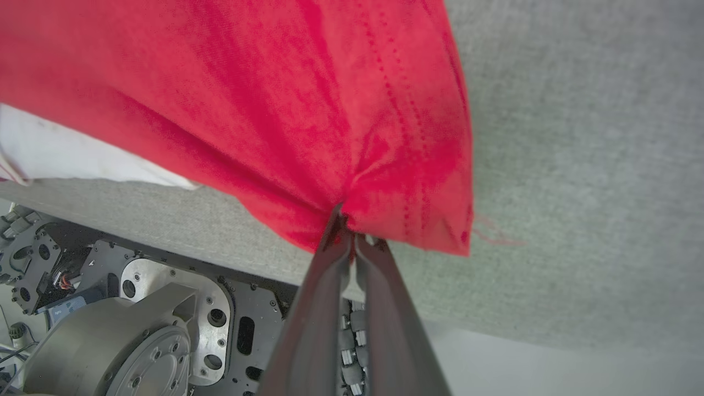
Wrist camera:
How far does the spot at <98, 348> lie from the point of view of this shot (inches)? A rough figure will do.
9 inches
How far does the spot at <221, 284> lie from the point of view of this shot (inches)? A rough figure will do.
13 inches
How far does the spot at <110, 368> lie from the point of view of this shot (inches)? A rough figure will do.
8 inches
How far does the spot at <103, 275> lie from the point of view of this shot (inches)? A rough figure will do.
16 inches
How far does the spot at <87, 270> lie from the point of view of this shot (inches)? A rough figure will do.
16 inches
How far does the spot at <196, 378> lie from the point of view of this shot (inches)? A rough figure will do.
14 inches
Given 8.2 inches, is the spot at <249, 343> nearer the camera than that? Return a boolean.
False
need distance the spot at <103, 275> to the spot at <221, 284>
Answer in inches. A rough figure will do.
9 inches
